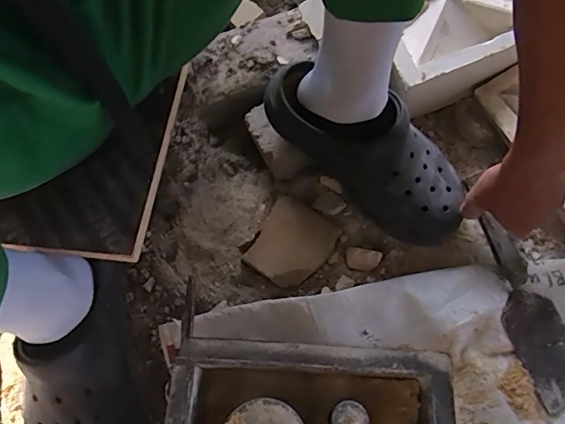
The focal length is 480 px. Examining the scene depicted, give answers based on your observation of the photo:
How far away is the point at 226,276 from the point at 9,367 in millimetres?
269

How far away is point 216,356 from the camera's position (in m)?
0.423

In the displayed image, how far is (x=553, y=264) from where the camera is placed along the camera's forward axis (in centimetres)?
55.5

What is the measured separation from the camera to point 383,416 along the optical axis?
16.70 inches

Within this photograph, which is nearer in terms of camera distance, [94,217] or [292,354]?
[292,354]

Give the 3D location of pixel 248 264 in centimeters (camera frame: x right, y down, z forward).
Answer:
(-4.2, 6.4, 58.1)

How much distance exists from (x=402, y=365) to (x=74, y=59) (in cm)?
36.6

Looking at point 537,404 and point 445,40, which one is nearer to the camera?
point 537,404

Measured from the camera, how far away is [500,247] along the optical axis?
1.734 ft

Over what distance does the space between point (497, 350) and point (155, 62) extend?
462 mm

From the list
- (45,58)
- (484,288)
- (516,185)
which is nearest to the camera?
(45,58)

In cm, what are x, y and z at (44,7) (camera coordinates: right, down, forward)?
(-17.2, -14.7, 34.4)

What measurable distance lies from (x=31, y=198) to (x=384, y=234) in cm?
39.0

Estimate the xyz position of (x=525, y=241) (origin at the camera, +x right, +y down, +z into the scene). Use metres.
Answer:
(0.292, 0.036, 0.574)

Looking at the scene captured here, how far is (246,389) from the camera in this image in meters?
0.473

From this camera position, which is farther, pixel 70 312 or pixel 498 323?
pixel 498 323

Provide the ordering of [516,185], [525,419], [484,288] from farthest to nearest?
[484,288], [525,419], [516,185]

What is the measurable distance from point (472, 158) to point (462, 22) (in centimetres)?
17.3

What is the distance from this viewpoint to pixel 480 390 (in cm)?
50.6

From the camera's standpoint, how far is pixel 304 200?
0.601m

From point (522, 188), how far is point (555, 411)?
253mm

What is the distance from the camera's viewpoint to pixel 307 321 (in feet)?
1.716

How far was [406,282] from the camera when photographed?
535mm
